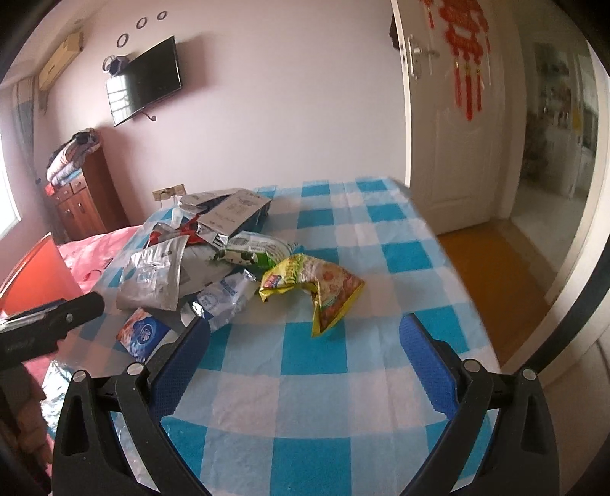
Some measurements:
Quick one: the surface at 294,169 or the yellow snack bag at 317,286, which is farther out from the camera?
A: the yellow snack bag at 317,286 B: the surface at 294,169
B
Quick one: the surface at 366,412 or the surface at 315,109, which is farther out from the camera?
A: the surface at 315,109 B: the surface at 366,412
A
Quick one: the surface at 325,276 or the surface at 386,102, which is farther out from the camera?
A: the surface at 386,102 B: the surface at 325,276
A
